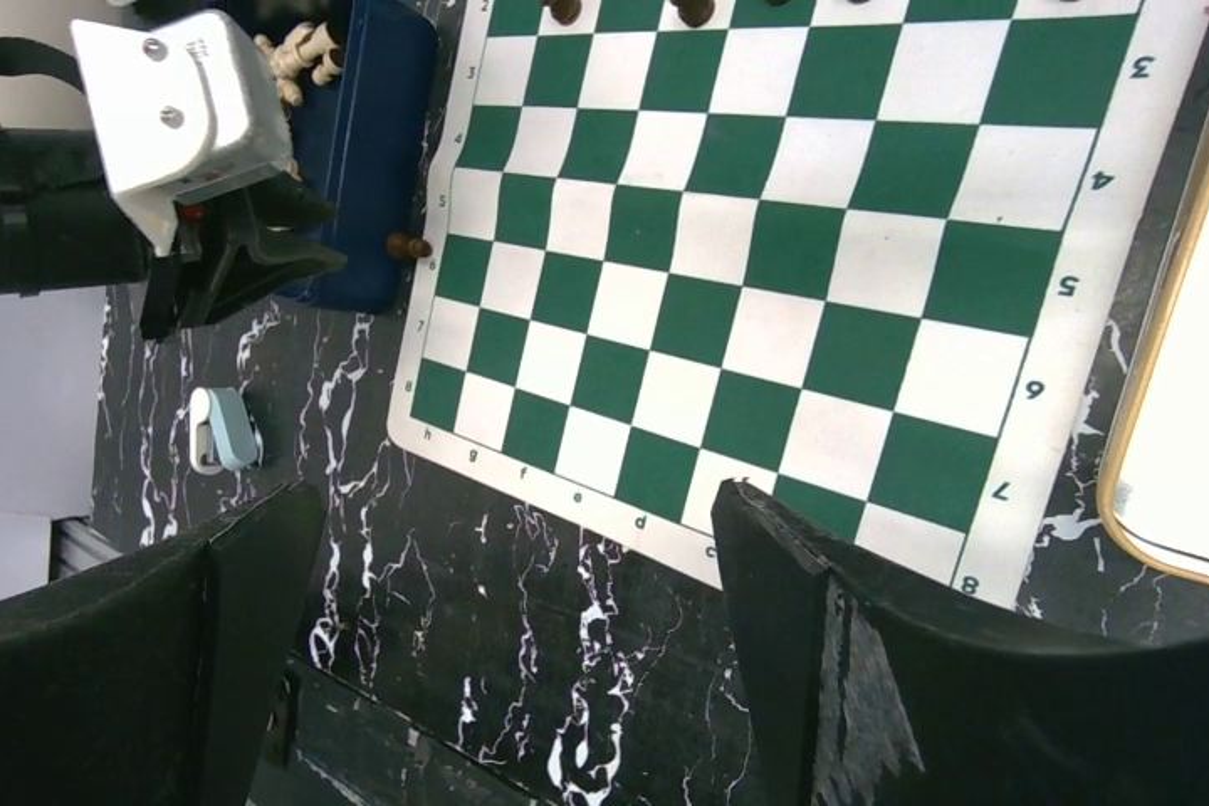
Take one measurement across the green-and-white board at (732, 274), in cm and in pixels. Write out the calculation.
True size ≈ 31.7 cm
Edge pixels: (437, 253), (1109, 303)
Size in the image = √((1109 - 437)² + (303 - 253)²) = 674 px
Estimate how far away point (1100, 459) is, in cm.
24.1
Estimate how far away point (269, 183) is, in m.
0.319
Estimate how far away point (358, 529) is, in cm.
47.2
